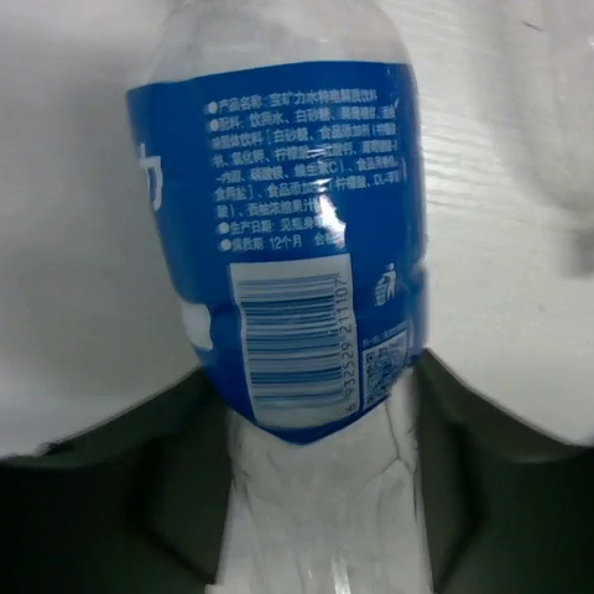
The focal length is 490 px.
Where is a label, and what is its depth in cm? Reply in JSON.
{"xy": [284, 170], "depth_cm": 8.7}
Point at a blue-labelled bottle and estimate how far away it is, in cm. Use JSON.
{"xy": [275, 123], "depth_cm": 8.5}
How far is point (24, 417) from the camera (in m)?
0.145
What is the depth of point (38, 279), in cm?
13.5
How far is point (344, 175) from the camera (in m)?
0.090
